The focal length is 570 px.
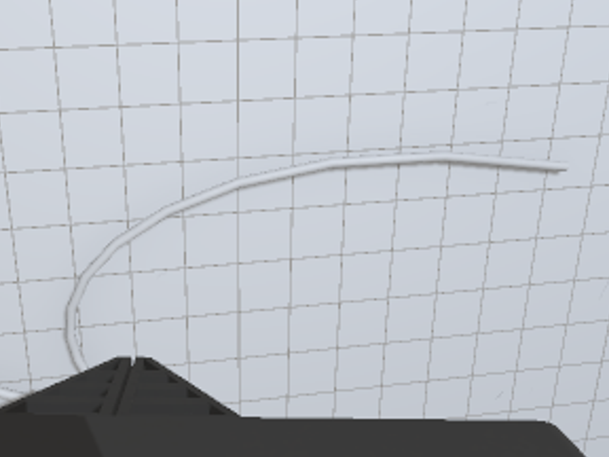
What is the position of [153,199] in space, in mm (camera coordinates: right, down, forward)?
(-48, -9, 175)

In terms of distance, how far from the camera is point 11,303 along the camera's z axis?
170 millimetres

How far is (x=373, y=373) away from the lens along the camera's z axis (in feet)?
0.740

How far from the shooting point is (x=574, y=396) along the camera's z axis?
0.855 feet

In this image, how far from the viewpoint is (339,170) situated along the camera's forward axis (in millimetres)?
193

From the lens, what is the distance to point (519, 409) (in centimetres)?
25.4

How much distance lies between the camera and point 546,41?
20.3cm

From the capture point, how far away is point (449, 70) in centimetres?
19.5

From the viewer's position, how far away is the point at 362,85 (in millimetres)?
186

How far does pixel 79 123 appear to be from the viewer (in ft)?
0.523
